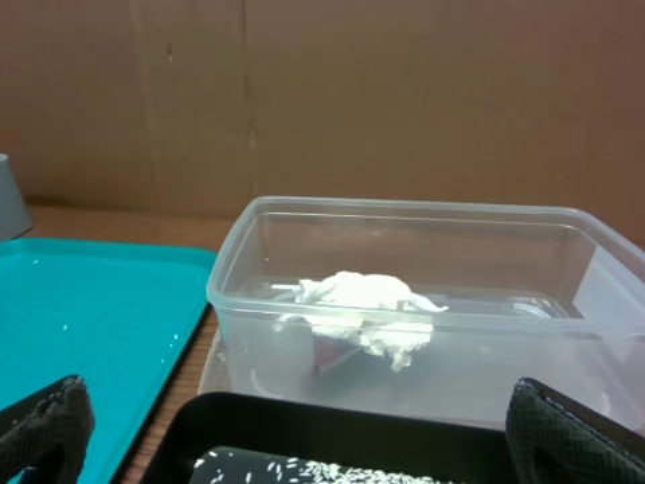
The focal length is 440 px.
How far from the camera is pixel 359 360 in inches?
11.16

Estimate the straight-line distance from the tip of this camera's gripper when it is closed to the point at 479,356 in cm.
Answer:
21.3

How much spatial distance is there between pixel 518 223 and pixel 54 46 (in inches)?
23.99

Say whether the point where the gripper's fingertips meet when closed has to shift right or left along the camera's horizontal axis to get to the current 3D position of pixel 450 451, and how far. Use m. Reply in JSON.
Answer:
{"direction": "right", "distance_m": 0.083}

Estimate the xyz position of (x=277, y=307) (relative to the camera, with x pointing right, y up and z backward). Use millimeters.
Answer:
(-28, -40, -266)

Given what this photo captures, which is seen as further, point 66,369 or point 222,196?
point 222,196

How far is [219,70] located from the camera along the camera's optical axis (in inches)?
21.74

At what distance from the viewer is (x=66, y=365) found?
0.350m

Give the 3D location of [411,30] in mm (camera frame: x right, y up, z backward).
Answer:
(104, 247, -512)

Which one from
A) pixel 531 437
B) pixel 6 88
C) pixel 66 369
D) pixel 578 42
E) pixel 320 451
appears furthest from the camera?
pixel 6 88

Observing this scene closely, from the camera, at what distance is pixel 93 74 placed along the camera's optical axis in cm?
56.9

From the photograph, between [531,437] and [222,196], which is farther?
[222,196]

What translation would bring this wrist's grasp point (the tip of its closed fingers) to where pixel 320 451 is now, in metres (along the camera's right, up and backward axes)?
(0.004, -0.099, -0.184)

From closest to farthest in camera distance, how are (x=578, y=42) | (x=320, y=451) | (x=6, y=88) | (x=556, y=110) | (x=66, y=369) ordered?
(x=320, y=451)
(x=66, y=369)
(x=578, y=42)
(x=556, y=110)
(x=6, y=88)

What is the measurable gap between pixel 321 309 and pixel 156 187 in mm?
462

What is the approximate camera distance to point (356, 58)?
20.93 inches

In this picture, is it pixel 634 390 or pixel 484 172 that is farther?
pixel 484 172

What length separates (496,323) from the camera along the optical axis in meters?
0.261

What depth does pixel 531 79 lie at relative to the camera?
1.722 feet

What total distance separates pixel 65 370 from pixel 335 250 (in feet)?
0.854

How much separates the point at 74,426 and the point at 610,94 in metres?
0.621

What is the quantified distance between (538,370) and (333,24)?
0.431 metres

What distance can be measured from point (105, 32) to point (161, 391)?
47.2 centimetres

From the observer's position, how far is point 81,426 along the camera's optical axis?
0.292 ft

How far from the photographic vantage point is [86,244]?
0.513 meters

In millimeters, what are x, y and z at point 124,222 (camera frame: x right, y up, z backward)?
(-290, 28, -620)

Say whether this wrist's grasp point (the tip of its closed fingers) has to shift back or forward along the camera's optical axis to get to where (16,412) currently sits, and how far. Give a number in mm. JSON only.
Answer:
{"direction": "back", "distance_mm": 24}
